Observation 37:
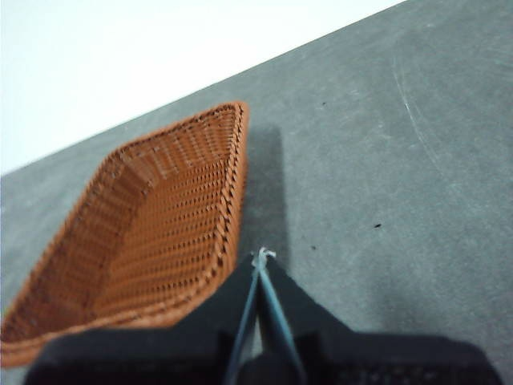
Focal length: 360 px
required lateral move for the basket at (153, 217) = left
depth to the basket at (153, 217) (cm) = 40.3
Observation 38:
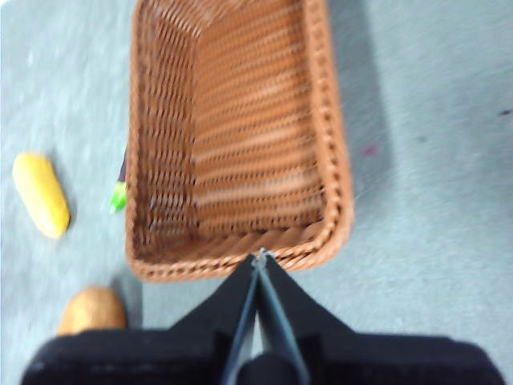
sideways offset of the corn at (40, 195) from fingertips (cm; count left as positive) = 26.4
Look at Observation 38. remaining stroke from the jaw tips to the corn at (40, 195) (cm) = 28.7
